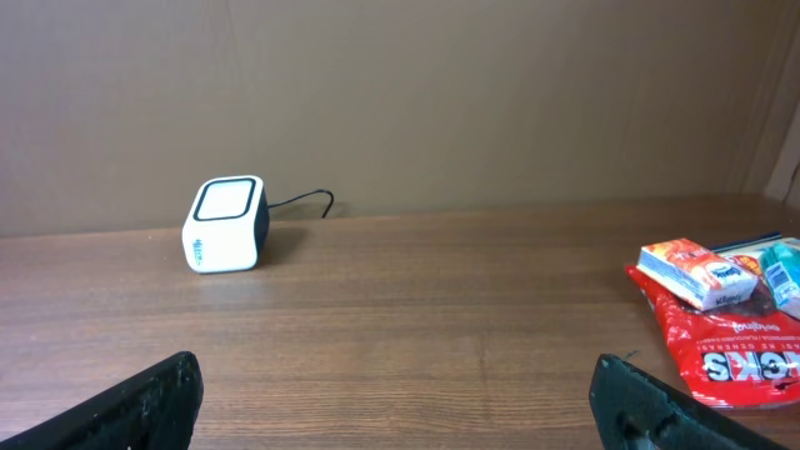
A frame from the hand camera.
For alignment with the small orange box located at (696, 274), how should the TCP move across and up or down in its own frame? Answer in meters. right 0.256 meters; down 0.112 meters
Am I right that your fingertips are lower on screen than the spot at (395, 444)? no
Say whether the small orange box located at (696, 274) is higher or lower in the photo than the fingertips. higher
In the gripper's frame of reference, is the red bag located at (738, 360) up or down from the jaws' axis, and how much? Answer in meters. down 0.142 meters
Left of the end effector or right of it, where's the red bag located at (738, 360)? right
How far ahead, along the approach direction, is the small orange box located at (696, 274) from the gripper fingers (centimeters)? 22.6 centimeters
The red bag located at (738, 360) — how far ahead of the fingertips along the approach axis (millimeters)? 156 millimeters
